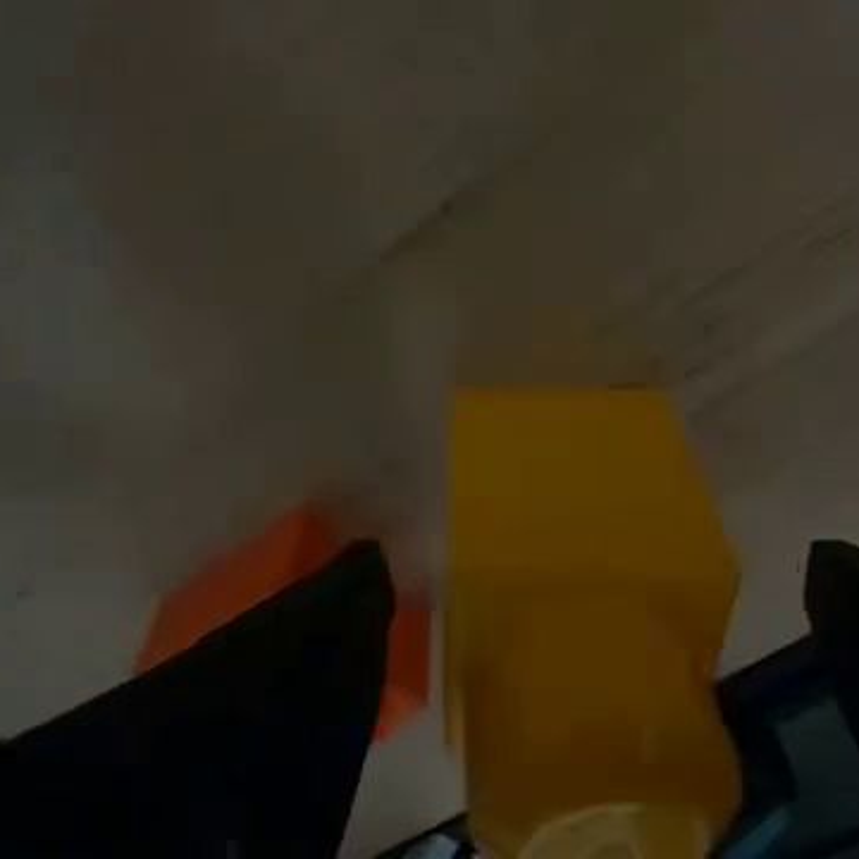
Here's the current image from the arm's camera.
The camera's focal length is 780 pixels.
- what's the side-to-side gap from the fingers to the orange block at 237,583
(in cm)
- 5.6 centimeters left
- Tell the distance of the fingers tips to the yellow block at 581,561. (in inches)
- 1.1 inches
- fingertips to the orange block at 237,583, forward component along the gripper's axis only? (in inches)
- 0.2 inches
